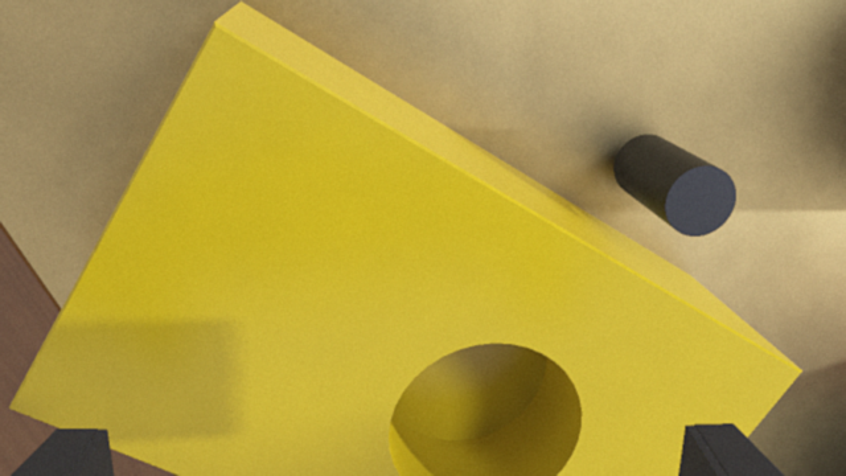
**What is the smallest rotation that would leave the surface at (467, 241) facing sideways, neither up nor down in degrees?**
90 degrees

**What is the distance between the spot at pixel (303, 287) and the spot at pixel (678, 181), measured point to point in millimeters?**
83 mm

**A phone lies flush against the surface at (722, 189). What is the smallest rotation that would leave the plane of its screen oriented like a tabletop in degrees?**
0 degrees

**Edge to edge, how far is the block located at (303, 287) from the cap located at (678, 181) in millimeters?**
10 mm

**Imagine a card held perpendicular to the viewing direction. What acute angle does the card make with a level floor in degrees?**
22 degrees

